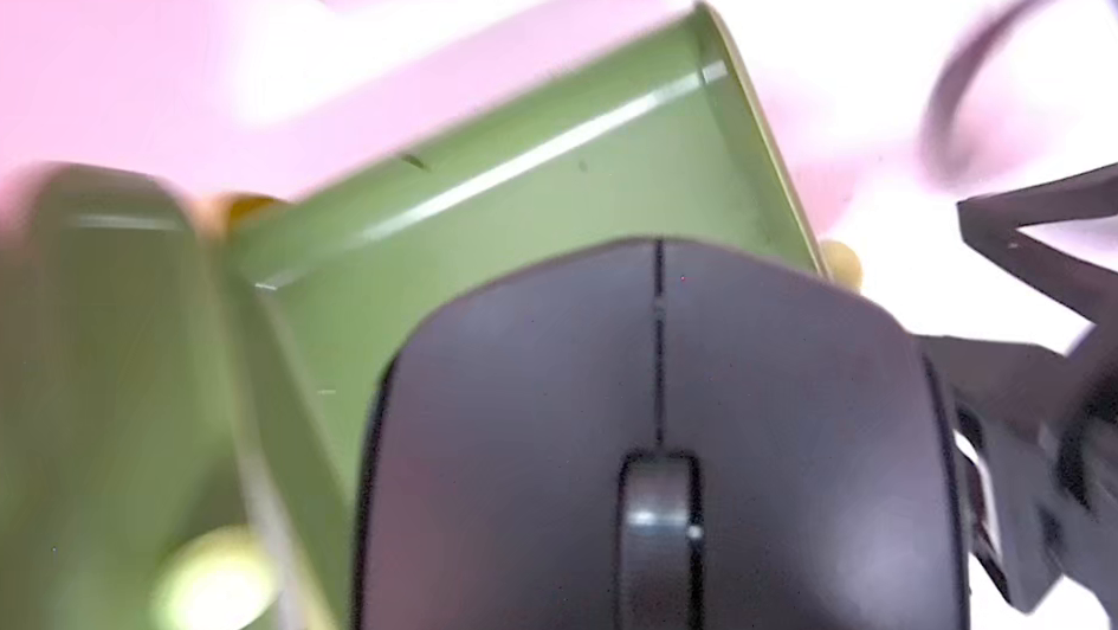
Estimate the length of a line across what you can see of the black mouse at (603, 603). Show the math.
Actual span ≈ 5.3 cm
Endpoints: (356, 603), (964, 603)
Span in the image = 964 - 356 = 608 px
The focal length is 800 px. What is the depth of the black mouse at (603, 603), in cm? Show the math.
Depth = focal length × actual span / span in the image = 800 × 5.3 / 608 = 7.0 cm
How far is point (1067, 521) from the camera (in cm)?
17.1
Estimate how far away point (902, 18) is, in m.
0.32
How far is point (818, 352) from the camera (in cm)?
7.1
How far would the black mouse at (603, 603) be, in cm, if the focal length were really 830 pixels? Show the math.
Depth = focal length × actual span / span in the image = 830 × 5.3 / 608 = 7.2 cm
